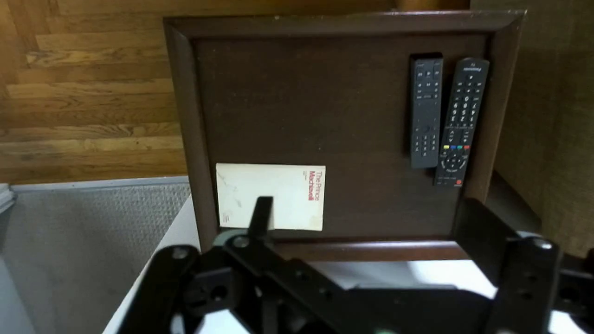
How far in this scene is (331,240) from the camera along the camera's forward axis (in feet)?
2.133

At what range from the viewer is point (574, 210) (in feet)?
2.075

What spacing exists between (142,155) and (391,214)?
1.040 metres

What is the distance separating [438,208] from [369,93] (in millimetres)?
252

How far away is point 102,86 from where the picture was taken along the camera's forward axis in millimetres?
1201

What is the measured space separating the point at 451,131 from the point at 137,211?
1271 mm

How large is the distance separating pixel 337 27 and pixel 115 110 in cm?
103.5

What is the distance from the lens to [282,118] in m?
0.555

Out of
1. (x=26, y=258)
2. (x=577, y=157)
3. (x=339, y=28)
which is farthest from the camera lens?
(x=26, y=258)

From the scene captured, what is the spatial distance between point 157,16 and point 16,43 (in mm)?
496

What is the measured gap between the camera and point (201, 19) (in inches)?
19.16

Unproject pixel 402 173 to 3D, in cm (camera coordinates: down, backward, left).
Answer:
(0.9, -59.4, -17.9)

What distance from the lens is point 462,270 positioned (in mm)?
683

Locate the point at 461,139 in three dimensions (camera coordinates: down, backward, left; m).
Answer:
(-0.046, -0.540, -0.257)

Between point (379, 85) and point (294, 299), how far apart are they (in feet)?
1.624

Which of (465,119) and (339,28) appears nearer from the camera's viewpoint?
(339,28)

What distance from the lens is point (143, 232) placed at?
4.714ft

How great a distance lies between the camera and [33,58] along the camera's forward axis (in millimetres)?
1166

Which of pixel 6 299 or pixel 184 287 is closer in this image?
pixel 184 287

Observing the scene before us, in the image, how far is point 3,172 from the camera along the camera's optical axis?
133.5cm

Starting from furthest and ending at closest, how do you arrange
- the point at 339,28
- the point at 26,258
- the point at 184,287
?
the point at 26,258 → the point at 339,28 → the point at 184,287

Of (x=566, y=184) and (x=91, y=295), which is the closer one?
(x=566, y=184)

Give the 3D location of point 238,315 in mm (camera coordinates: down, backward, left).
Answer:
(49, -113, 20)
